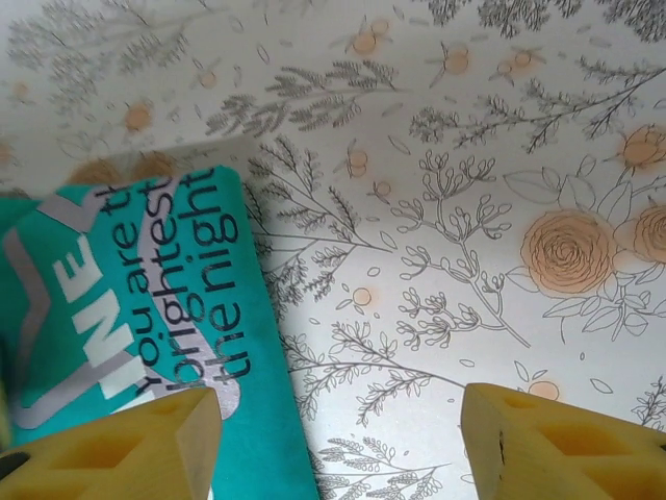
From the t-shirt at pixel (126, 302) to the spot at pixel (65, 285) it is 4.3 cm.
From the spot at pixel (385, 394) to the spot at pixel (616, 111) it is 16.9 cm.
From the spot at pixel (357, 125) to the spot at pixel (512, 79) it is 7.7 cm.
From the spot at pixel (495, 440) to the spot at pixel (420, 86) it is 17.1 cm.
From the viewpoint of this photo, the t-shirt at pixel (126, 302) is 19.0 cm away.
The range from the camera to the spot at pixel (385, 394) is 20.0 cm.
